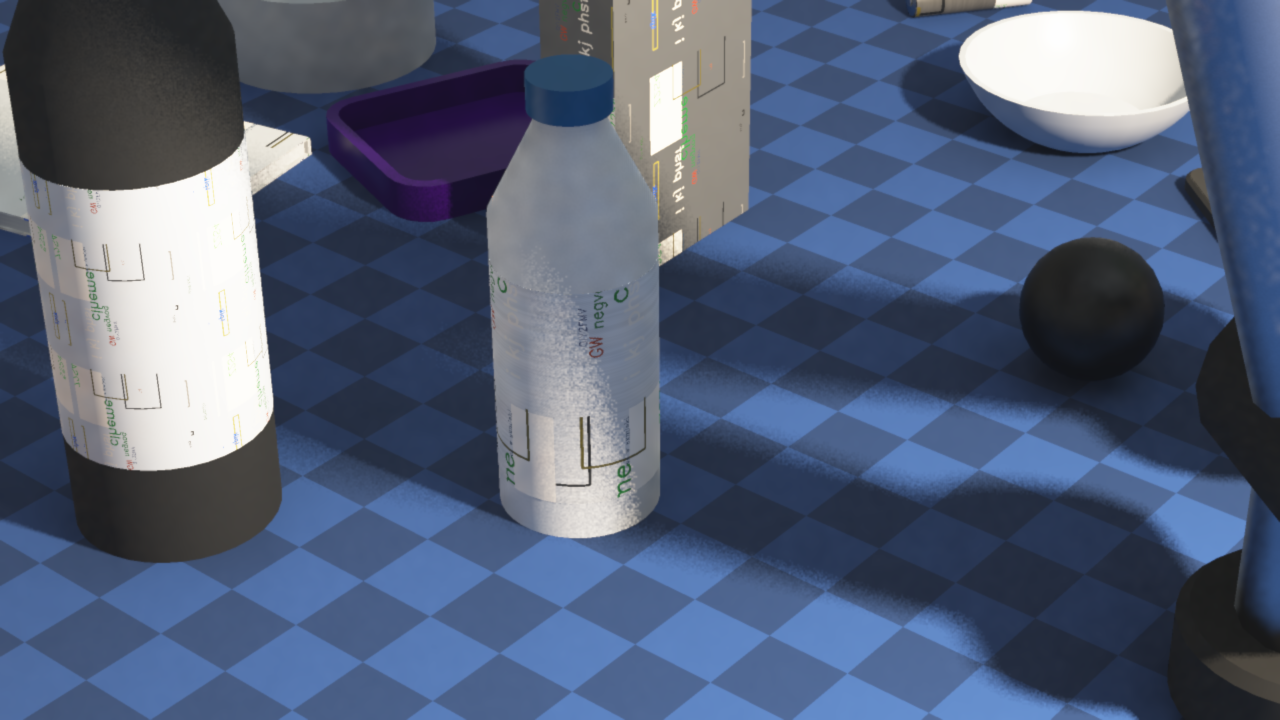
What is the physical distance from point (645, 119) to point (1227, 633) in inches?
13.89

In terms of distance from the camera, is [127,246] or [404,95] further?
[404,95]

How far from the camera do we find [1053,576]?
0.869 metres

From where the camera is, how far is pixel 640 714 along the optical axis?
80.6cm

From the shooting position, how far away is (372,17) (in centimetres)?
120.6

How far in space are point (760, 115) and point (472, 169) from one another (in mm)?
149

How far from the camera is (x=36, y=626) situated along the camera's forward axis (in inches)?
33.45

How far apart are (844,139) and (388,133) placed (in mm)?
217

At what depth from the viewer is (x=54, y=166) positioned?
0.804m

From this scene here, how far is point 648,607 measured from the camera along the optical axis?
85.5cm

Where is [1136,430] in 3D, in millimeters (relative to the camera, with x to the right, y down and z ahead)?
(192, 27, 949)

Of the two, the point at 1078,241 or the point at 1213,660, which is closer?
the point at 1213,660

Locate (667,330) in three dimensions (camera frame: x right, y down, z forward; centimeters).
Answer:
(1.1, -1.2, 101.7)

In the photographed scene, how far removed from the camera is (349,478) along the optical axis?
92.6 cm

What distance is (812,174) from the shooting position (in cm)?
113.7

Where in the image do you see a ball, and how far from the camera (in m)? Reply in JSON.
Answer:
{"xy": [1091, 309], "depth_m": 0.944}

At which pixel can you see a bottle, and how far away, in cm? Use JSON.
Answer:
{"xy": [575, 313], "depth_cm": 84.2}

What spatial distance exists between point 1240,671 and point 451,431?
328mm
